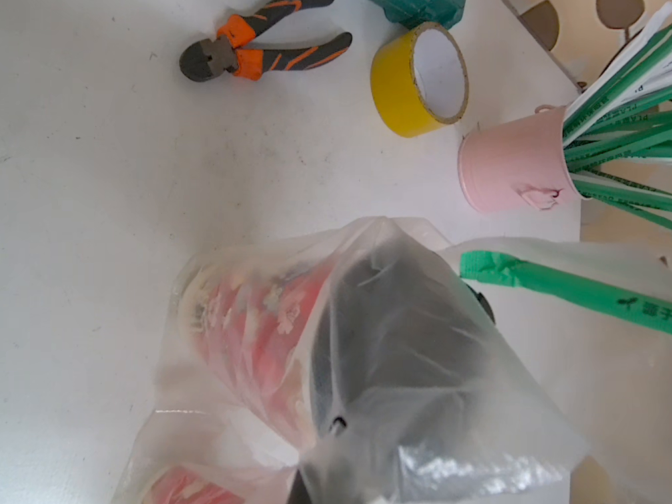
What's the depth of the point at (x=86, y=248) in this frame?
25.7 cm
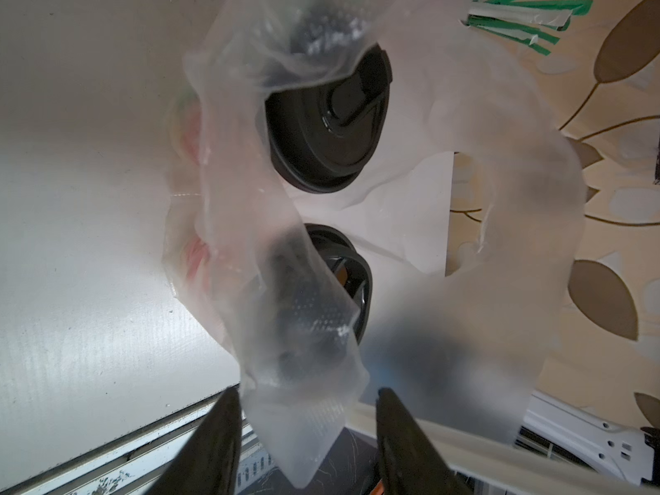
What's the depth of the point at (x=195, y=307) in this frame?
26.5 cm
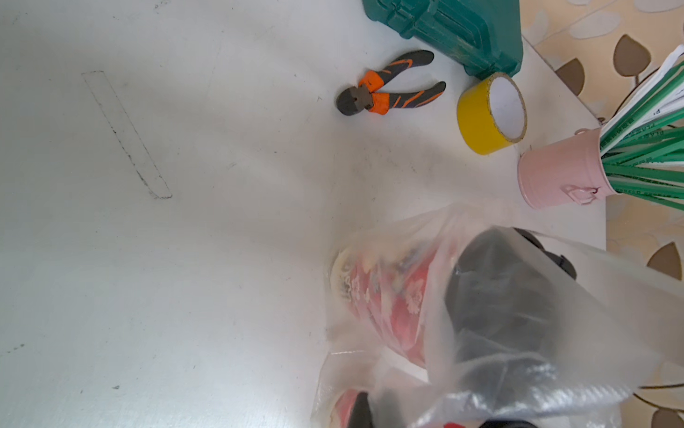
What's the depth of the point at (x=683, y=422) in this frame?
46.4 cm
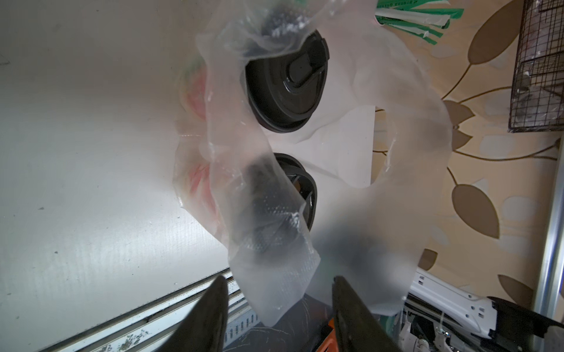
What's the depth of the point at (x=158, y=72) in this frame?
24.1 cm
